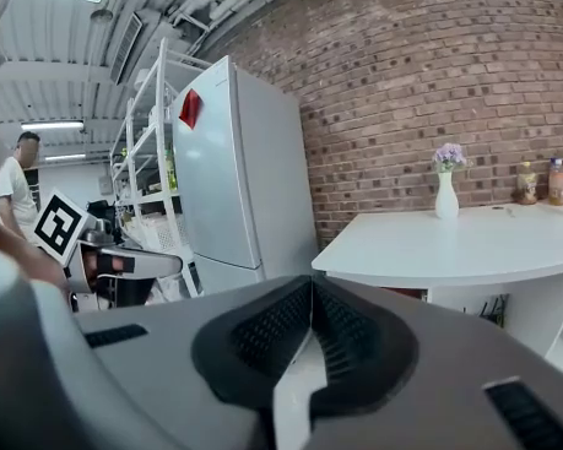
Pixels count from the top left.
If you measured from the camera, would the spot at (350,188) or the spot at (321,244) be closer?
A. the spot at (321,244)
B. the spot at (350,188)
-> B.
If you measured from the camera, would the spot at (263,204) or the spot at (296,57) be closer?
A. the spot at (296,57)
B. the spot at (263,204)
-> B.
Checking: how far is the spot at (330,108) from my camera right now?
A. 931 mm
B. 540 mm
C. 1605 mm
-> A.
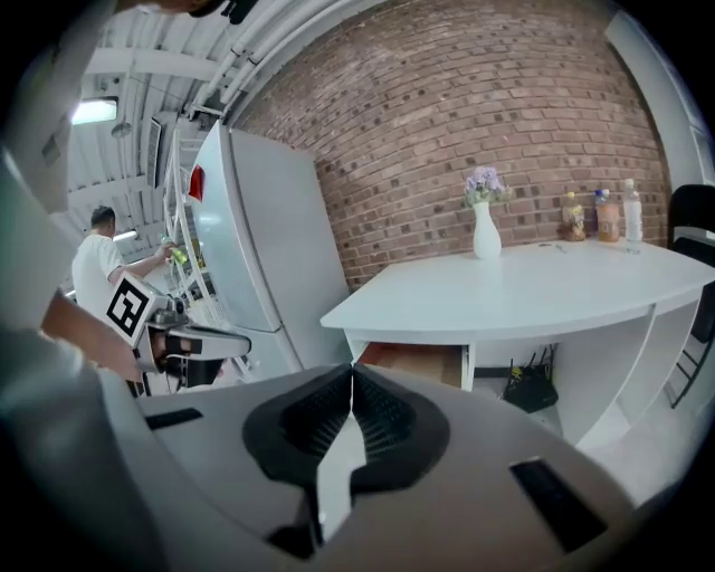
If you measured from the camera, would the spot at (220,362) or the spot at (476,314) be closer?
A. the spot at (476,314)
B. the spot at (220,362)
-> B.
If you measured from the camera, would the drawer at pixel (416,363) or the spot at (353,278) be closer?
A. the spot at (353,278)
B. the drawer at pixel (416,363)
-> B.
Checking: how far is the spot at (461,183) from my camera right now?
A. 615 mm
B. 430 mm
-> A.
